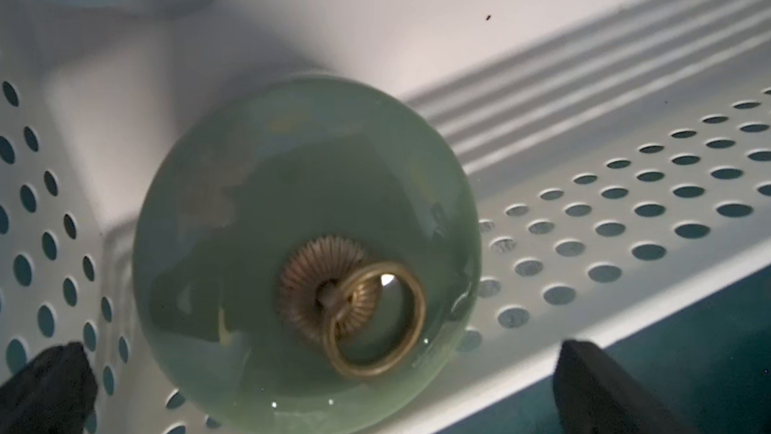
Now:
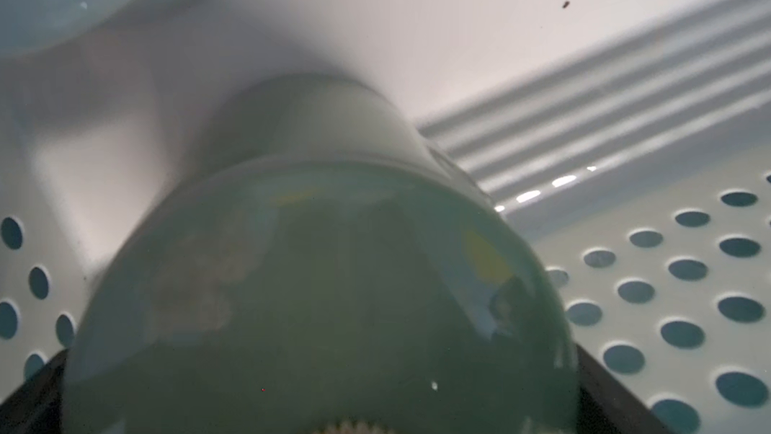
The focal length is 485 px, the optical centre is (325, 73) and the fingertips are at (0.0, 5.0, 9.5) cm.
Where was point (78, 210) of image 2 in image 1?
[97, 178]
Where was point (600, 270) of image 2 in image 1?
[517, 218]
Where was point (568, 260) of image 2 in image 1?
[495, 214]
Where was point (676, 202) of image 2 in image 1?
[576, 170]
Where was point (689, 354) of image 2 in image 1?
[573, 259]
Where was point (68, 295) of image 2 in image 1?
[89, 242]
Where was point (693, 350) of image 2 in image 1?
[576, 256]
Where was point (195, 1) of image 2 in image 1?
[201, 6]
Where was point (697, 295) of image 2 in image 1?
[583, 225]
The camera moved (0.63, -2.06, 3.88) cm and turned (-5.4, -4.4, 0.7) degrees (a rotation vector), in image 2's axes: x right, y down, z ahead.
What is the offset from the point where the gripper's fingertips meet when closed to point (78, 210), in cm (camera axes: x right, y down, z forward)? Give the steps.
In image 1: (97, 178)
Lens distortion: small
With the camera's turn undone = (97, 178) rotated by (5.4, 4.4, -0.7) degrees = (145, 131)
Shift in y = 131 - 210 = -79 px
Pixels from centre = 131 - 73 = 58 px
Depth = (focal length · move down - pixels from centre · move ahead) / shift = (485 · (-2.06) - 58 · 3.88) / (-79) = (-999.1 - 225.04) / (-79) = -1224.14 / (-79) = 15.5 cm
Right of the camera ≈ -8.0 cm
Down from the camera ≈ 4.0 cm
From the fingertips = (right, down, depth) - fingertips = (-8.0, 4.0, 15.5) - (0.0, 5.0, 9.5) = (-8.0, -1.0, 6.0) cm
Between the fingers? no
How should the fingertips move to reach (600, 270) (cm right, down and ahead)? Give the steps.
In image 1: (517, 218)
Lens distortion: small
With the camera's turn undone = (517, 218) rotated by (5.4, 4.4, -0.7) degrees = (558, 171)
Shift in y = 171 - 270 = -99 px
Pixels from centre = 171 - 73 = 98 px
Depth = (focal length · move down - pixels from centre · move ahead) / shift = (485 · (-2.06) - 98 · 3.88) / (-99) = (-999.1 - 380.24) / (-99) = -1379.34 / (-99) = 13.9 cm
Right of the camera ≈ 7.9 cm
Down from the camera ≈ 5.2 cm
From the fingertips = (right, down, depth) - fingertips = (7.9, 5.2, 13.9) - (0.0, 5.0, 9.5) = (7.9, 0.2, 4.4) cm
Between the fingers? no
